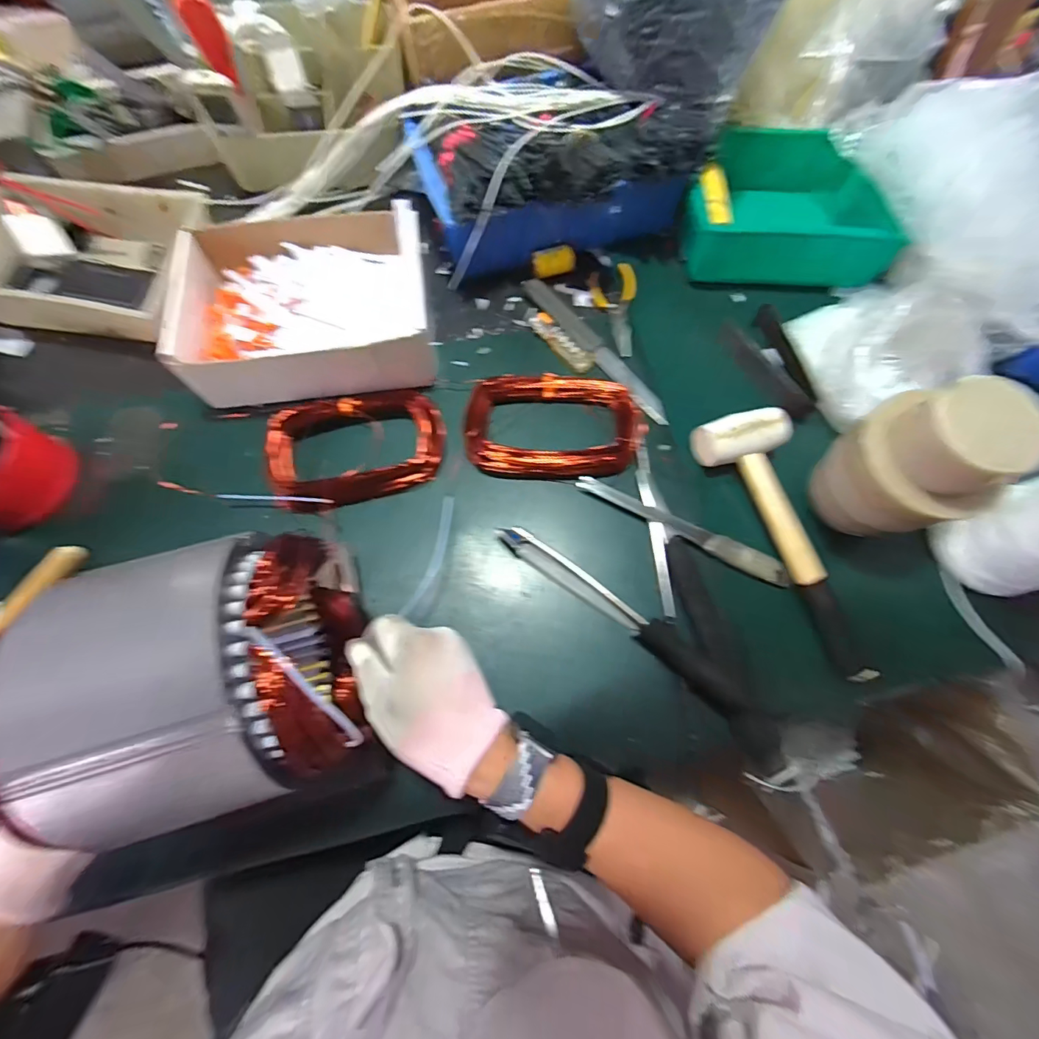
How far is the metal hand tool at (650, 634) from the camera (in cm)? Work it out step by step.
Opposite edges: (513, 527), (788, 780)
True size parallel to the image plane ~ 33.3 cm
Size in the image = sqrt((788 - 513)**2 + (780 - 527)**2) = 374 px
Focal length ~ 460 px
Distance from the camera = focal length * true size / size in the image = 460 * 33.3 / 374 = 41.0 cm
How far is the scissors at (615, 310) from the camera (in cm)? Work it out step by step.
Opposite edges: (622, 262), (622, 358)
True size parallel to the image plane ~ 11.1 cm
Size in the image = 358 - 262 = 96 px
Distance from the camera = focal length * true size / size in the image = 460 * 11.1 / 96 = 53.2 cm
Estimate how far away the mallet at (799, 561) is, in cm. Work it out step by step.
Opposite edges: (754, 409), (849, 681)
True size parallel to the image plane ~ 27.0 cm
Size in the image = sqrt((849 - 754)**2 + (681 - 409)**2) = 288 px
Distance from the camera = focal length * true size / size in the image = 460 * 27.0 / 288 = 43.1 cm
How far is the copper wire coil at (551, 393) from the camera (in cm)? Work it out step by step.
Opposite edges: (464, 427), (646, 427)
True size parallel to the image plane ~ 18.8 cm
Size in the image = 646 - 464 = 182 px
Distance from the camera = focal length * true size / size in the image = 460 * 18.8 / 182 = 47.5 cm
